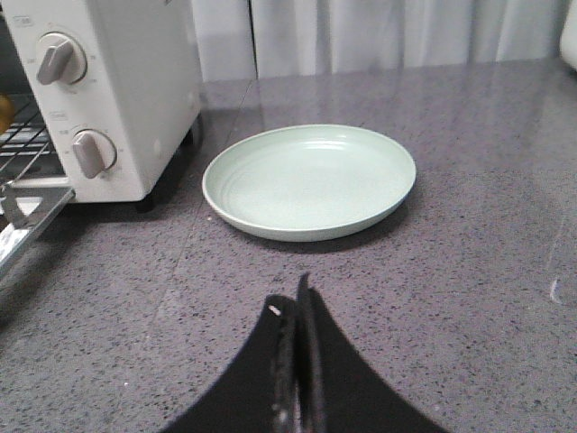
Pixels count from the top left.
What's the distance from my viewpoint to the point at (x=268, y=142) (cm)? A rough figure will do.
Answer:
48
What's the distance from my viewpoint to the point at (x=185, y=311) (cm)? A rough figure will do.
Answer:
31
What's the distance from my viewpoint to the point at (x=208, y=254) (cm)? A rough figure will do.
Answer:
36
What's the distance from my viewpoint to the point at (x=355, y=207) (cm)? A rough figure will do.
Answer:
39
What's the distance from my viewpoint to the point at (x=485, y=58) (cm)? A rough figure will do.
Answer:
69
